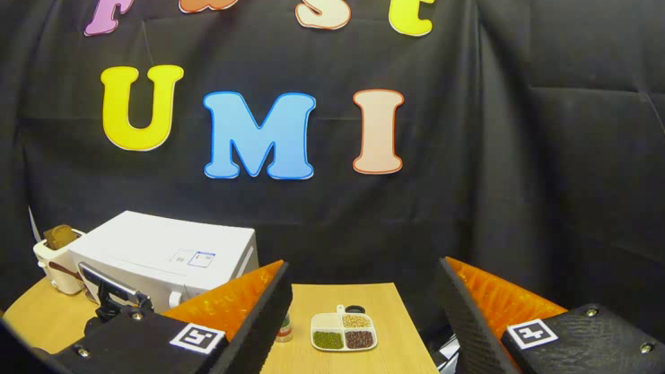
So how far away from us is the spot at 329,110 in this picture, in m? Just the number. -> 0.854
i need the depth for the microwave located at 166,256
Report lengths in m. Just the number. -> 0.531
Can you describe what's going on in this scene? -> A robot gripper with orange-lined fingers faces a wooden table in front of a black cloth backdrop decorated with colorful letters. On the table are a white divided dish holding small grains or beans and a large white boxy appliance. A cream-colored toaster-like item with something brown on top sits at the far left.
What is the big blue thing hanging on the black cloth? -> A letter M
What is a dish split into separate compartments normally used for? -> Keeping different foods apart
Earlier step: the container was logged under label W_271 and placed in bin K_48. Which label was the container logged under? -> W_271
